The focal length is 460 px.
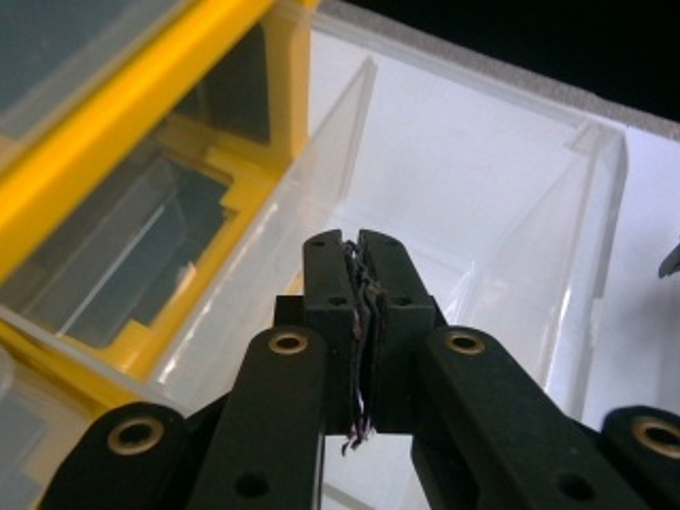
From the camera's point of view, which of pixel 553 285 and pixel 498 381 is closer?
pixel 498 381

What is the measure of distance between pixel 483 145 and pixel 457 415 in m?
0.112

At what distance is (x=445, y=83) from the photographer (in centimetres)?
14.1

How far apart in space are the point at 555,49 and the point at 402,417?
1.197 metres

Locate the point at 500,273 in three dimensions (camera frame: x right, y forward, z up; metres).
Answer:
(0.055, 0.165, -0.006)

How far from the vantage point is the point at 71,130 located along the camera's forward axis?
0.089 m

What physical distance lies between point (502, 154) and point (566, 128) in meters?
0.020

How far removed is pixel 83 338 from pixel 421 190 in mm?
138

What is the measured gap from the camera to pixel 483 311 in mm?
165

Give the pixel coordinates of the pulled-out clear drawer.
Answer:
(496, 202)

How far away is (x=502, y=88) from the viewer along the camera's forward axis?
137 mm

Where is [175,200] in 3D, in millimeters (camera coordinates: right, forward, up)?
(-74, 200, 24)

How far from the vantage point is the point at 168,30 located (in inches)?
4.20

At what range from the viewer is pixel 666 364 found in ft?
1.024

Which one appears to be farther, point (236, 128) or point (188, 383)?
point (236, 128)

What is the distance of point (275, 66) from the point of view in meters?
0.160

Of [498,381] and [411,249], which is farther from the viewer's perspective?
[411,249]

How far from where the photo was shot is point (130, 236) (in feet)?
0.615
